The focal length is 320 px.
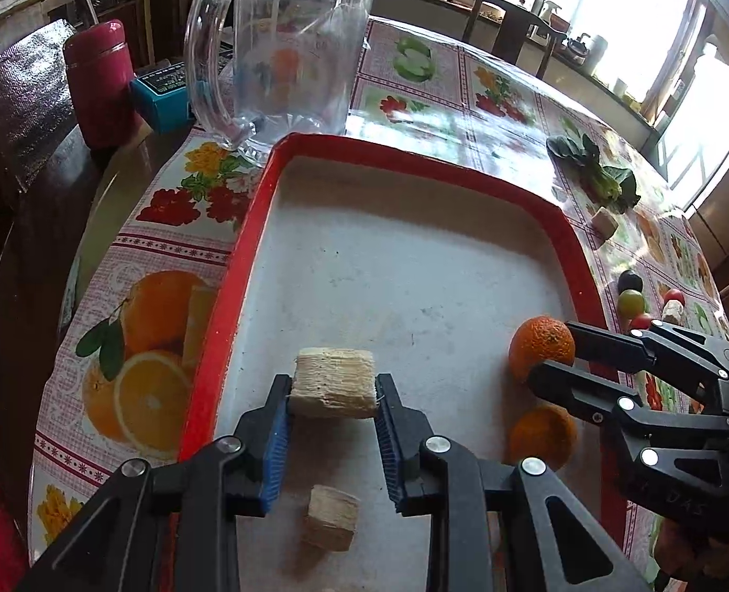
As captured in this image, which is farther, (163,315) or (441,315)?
(441,315)

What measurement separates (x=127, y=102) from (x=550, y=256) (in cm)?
38.4

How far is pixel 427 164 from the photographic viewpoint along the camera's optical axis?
0.623ft

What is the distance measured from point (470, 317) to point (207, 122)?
17.1 centimetres

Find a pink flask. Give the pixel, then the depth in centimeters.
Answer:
(99, 84), 16.5 centimeters

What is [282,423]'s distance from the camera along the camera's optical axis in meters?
0.089

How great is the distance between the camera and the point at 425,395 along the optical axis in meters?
0.140

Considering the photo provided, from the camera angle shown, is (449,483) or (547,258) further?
(547,258)

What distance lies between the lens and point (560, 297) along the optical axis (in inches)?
7.64

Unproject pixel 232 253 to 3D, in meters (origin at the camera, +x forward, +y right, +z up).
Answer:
(0.120, -0.052, 0.017)

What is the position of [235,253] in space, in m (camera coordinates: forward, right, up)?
(0.121, -0.051, 0.017)

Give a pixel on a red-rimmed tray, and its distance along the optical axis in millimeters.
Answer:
(531, 196), 201 millimeters

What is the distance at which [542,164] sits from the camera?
294mm

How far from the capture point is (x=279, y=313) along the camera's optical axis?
143mm

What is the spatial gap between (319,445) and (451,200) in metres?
0.167

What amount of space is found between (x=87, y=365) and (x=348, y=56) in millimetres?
225

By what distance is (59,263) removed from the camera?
0.148 m

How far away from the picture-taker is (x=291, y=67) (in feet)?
0.475

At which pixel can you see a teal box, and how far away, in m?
[162,94], 0.176 m
